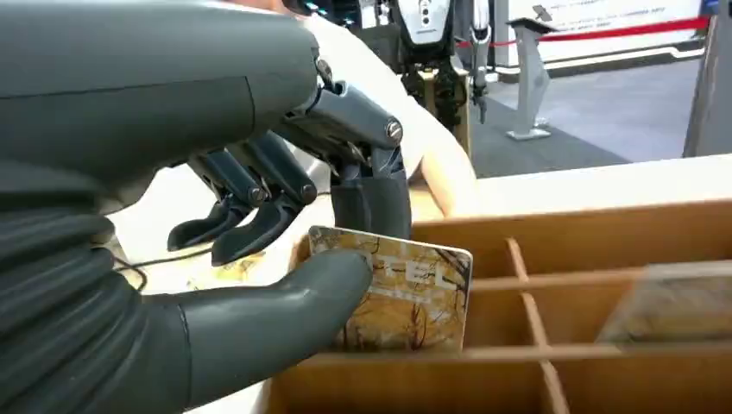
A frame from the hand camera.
<question>Compute the depth of the point at <204, 207> in camera coordinates.
1) 117.5 centimetres 2) 24.6 centimetres 3) 53.8 centimetres 4) 11.2 centimetres</question>
<answer>3</answer>
<question>How far away from the viewer does the point at <135, 219> sit?
1) 70.6 centimetres 2) 42.1 centimetres 3) 15.0 centimetres 4) 25.1 centimetres</question>
<answer>2</answer>
<question>the point at <205, 283> vs the point at <196, 193>, which is further away
1) the point at <196, 193> 2) the point at <205, 283></question>
<answer>1</answer>
<question>Is the distance from the camera to the point at <140, 216> greater than the distance to the point at <183, 197>?
1) Yes 2) No</question>
<answer>2</answer>
<question>How far is it from the point at <196, 193> over to the point at <135, 219>?
1) 11.4 centimetres 2) 19.1 centimetres</question>
<answer>1</answer>
